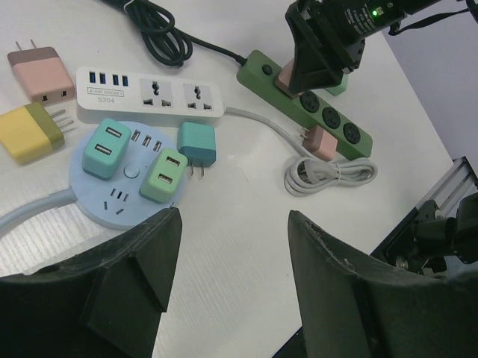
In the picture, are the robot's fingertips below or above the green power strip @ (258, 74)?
In the picture, the robot's fingertips are below the green power strip @ (258, 74).

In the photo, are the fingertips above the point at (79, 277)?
Yes.

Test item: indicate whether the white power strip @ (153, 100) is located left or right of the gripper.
Hmm, left.

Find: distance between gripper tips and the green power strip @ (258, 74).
30.1 centimeters, roughly.

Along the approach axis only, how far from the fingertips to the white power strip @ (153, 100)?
Approximately 18.3 centimeters.

